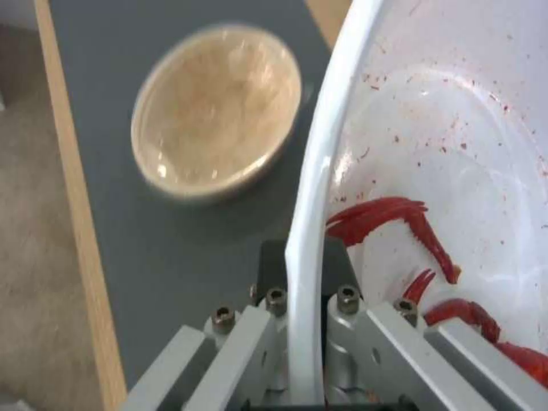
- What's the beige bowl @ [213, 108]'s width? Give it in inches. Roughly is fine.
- 6 in
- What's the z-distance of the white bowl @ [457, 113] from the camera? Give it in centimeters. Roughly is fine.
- Around 16 cm.
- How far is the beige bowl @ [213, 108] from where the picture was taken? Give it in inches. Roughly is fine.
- Depth: 14 in.
